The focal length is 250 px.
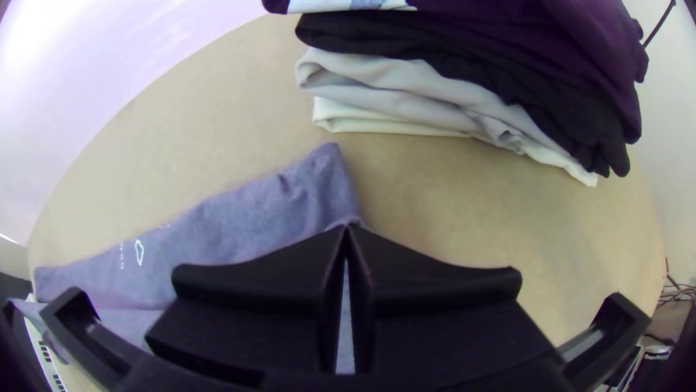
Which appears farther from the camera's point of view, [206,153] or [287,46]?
[287,46]

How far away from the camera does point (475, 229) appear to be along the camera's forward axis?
17.6 cm

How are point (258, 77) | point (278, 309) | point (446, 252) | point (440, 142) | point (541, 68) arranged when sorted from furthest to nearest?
point (258, 77)
point (440, 142)
point (446, 252)
point (541, 68)
point (278, 309)

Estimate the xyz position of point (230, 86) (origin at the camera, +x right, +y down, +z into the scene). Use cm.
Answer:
(-12.7, -8.6, 23.7)

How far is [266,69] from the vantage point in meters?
0.24

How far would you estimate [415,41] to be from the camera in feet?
0.46

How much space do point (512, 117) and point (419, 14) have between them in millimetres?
99

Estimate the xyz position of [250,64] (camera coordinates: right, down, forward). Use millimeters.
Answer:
(-109, -113, 246)

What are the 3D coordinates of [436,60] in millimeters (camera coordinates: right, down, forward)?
(59, -72, 151)

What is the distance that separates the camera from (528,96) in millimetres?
138

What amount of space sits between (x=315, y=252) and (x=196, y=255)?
13.7 centimetres

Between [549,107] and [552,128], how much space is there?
2.4 cm

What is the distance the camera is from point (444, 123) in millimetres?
179

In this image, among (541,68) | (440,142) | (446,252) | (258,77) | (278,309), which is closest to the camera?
(278,309)

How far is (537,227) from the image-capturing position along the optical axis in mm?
171

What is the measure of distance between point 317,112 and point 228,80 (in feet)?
0.42

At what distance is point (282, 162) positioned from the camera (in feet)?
0.66

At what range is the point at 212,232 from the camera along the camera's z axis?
15.6cm

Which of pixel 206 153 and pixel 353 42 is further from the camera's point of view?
pixel 206 153

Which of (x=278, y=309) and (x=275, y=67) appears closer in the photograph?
(x=278, y=309)

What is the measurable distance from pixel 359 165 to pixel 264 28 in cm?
22.1

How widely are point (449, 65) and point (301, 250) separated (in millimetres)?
148

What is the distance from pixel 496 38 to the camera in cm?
11.9
